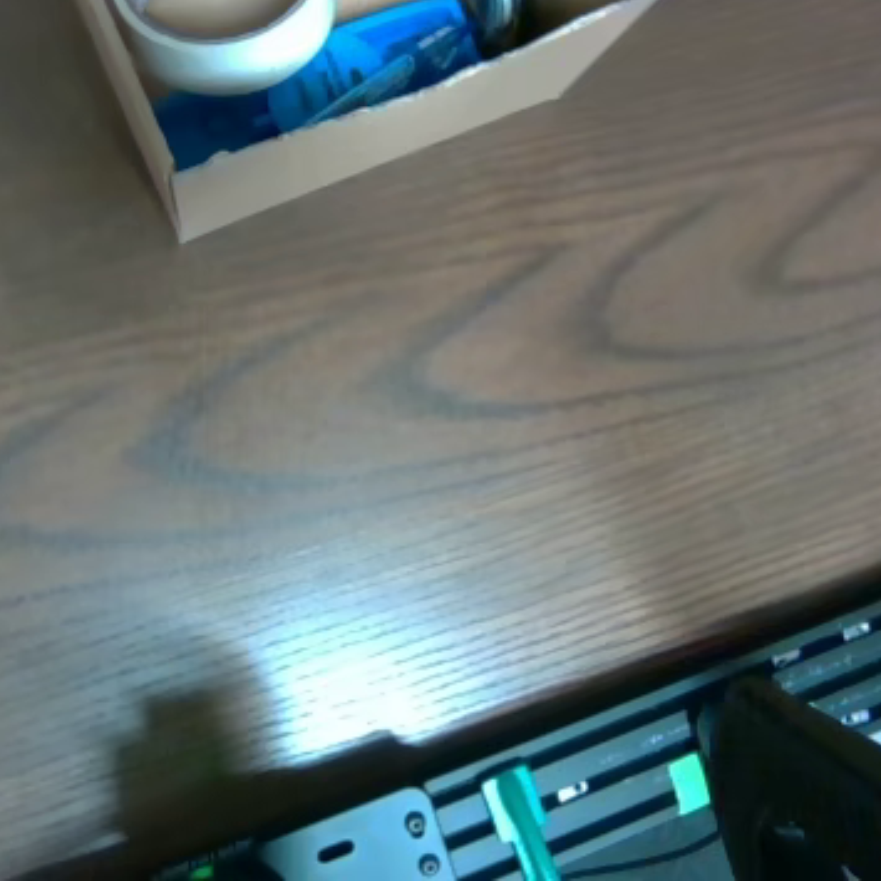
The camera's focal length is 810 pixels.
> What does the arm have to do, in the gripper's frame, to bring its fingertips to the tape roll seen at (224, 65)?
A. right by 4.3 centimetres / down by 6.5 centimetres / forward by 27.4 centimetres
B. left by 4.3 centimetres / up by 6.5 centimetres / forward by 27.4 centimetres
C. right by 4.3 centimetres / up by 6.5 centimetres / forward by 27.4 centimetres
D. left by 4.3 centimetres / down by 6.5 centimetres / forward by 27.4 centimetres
B.
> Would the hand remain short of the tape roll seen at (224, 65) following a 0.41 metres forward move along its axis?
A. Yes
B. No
B.
